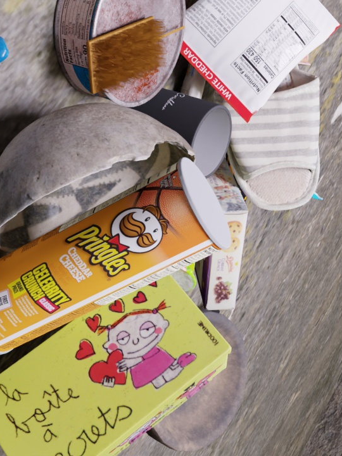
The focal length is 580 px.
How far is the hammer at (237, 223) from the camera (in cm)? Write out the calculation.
Edge pixels: (225, 160), (222, 310)
Actual size across the line of sight ≈ 21.9 cm
Apparent size = sqrt((225 - 222)^2 + (310 - 160)^2) = 150 px
Distance from the camera = focal length * actual size / apparent size = 580 * 21.9 / 150 = 84.7 cm
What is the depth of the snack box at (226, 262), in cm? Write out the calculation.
Edge pixels: (225, 160), (206, 309)
Actual size across the line of sight ≈ 18.8 cm
Apparent size = sqrt((225 - 206)^2 + (309 - 160)^2) = 150 px
Distance from the camera = focal length * actual size / apparent size = 580 * 18.8 / 150 = 72.7 cm
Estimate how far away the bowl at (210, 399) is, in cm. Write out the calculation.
Edge pixels: (233, 322), (175, 450)
Actual size across the line of sight ≈ 16.6 cm
Apparent size = sqrt((233 - 175)^2 + (450 - 322)^2) = 141 px
Distance from the camera = focal length * actual size / apparent size = 580 * 16.6 / 141 = 68.3 cm
